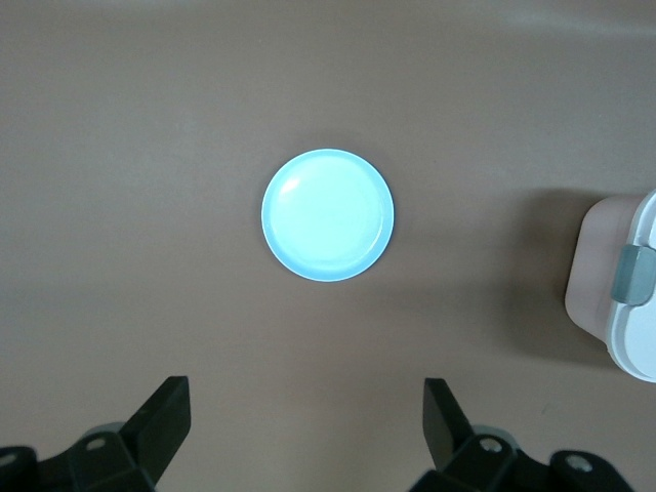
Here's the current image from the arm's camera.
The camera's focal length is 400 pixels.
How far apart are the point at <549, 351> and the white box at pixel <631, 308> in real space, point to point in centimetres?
19.2 cm
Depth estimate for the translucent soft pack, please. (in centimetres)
I'd need a view that shows the translucent soft pack, and this one doesn't.
